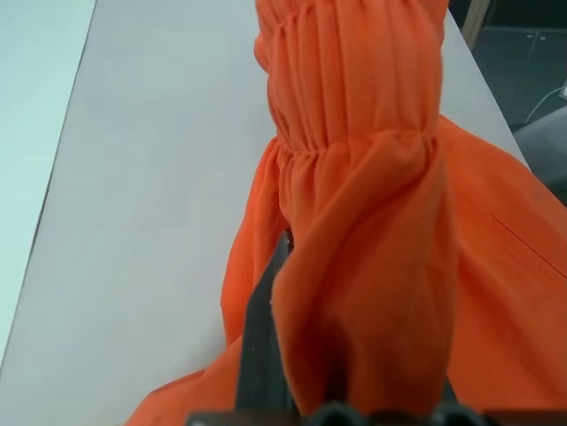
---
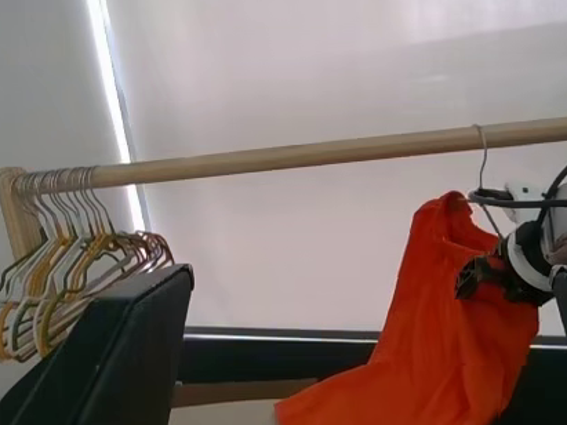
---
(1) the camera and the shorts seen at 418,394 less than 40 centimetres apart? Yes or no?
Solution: No.
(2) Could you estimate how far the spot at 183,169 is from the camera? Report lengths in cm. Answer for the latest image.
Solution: About 77.5 centimetres.
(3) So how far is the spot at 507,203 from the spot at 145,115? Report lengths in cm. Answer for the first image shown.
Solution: approx 27.9 centimetres
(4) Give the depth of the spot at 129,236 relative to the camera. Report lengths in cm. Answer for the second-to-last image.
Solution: Somewhere near 24.0 centimetres.
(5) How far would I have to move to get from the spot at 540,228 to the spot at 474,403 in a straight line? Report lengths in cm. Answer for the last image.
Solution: 19.3 centimetres or so.
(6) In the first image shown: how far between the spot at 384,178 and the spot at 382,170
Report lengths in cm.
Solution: roughly 0.2 centimetres
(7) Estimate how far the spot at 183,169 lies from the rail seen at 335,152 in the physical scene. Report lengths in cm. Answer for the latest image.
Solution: I'd say 23.5 centimetres.
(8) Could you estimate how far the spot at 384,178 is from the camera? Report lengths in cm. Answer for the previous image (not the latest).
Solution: 7.2 centimetres.
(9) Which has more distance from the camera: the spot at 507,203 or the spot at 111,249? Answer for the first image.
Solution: That's the spot at 111,249.
